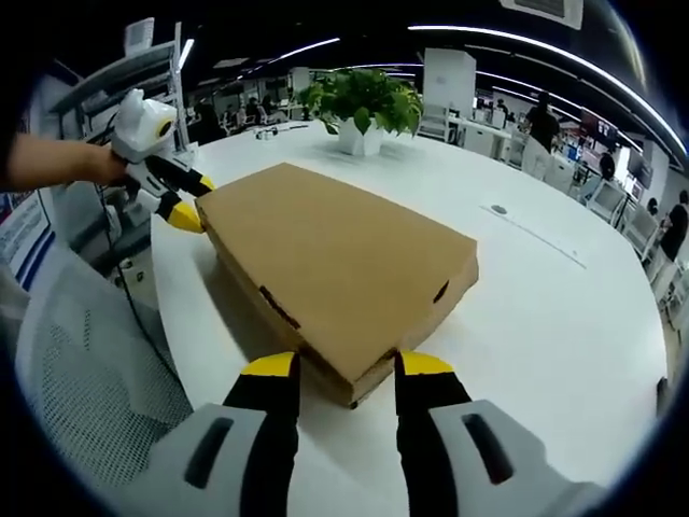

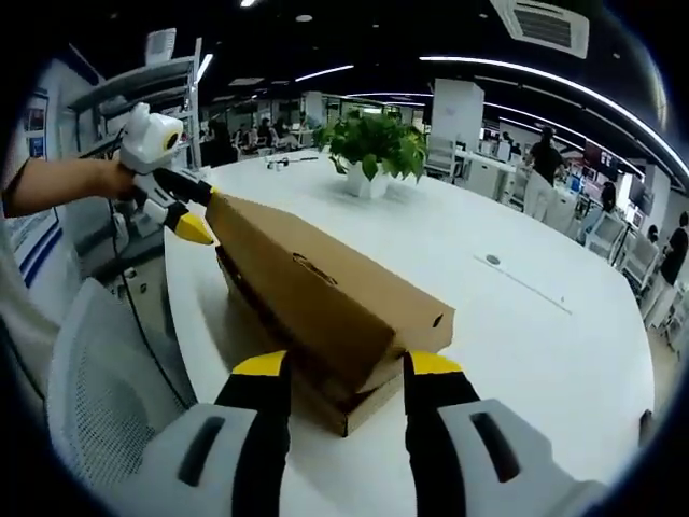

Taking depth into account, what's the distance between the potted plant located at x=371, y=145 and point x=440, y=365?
It comes to 63.0 cm.
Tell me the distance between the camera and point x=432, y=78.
Its depth is about 410.3 cm.
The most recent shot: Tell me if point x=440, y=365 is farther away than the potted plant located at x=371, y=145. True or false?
False.
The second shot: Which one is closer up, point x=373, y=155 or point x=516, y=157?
Point x=373, y=155 is the nearer one.
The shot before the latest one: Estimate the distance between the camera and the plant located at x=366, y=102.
Approximately 52.3 cm.
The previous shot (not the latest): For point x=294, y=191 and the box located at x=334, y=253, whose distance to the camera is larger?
My answer is point x=294, y=191.
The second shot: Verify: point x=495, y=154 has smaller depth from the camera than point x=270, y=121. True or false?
True.
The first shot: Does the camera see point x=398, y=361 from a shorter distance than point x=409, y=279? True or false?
True.
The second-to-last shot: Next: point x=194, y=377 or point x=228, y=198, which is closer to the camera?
Going with point x=194, y=377.
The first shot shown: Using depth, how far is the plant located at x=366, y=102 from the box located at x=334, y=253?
Just about 56.2 cm.
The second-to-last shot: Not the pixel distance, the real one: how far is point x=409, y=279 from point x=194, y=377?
It's about 21.6 cm.
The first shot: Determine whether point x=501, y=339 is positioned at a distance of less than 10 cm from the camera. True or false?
False.
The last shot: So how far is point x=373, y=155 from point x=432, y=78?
~582.3 cm
